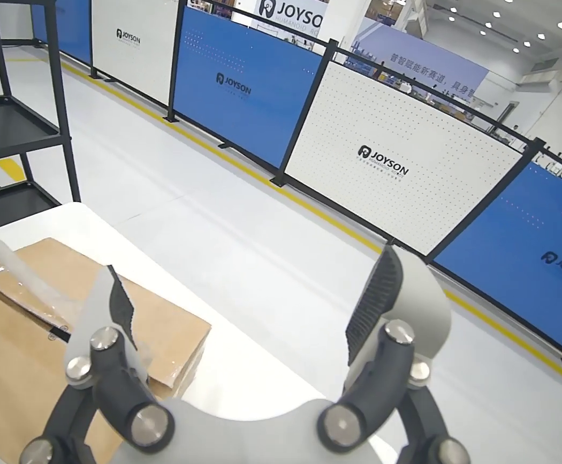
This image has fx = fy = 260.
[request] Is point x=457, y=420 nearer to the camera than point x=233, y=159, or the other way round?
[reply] Point x=457, y=420
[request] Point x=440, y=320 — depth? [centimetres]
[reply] Approximately 8 cm
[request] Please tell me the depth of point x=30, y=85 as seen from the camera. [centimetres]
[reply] Approximately 226 cm
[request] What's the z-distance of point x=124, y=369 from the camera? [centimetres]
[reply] Approximately 7 cm
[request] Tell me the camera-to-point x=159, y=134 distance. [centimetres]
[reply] Approximately 221 cm
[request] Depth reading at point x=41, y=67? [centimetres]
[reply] Approximately 265 cm
